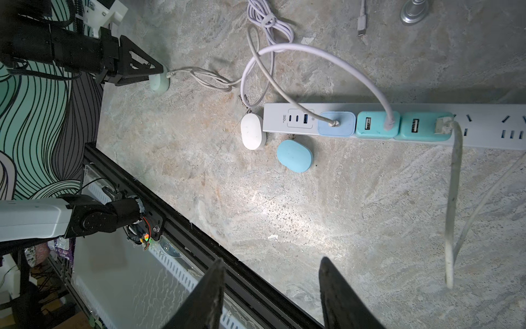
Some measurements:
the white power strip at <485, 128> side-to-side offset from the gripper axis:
Right 0.232 metres
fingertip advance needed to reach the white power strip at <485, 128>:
0.131 metres
